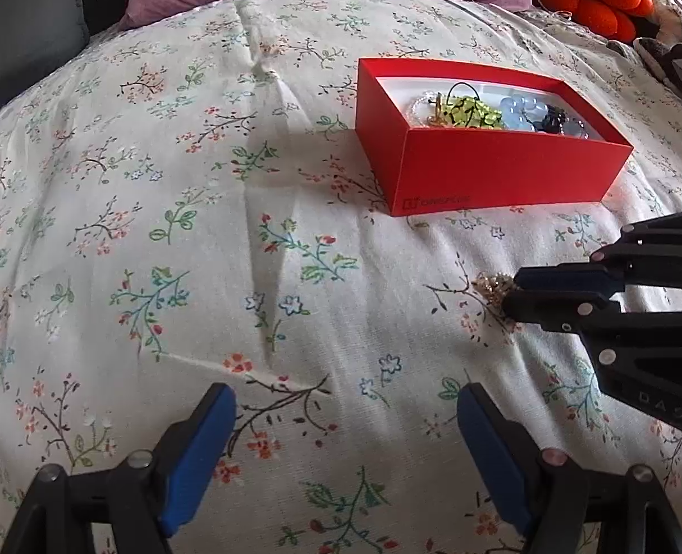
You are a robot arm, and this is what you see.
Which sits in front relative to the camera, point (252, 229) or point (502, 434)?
point (502, 434)
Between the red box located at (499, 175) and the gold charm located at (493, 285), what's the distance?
~0.063 m
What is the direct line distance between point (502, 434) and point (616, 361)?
~0.059 m
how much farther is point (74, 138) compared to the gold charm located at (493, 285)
~0.088 m
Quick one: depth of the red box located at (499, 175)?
~0.173 m
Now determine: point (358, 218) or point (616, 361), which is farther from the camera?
point (358, 218)
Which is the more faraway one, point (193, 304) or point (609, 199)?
point (609, 199)
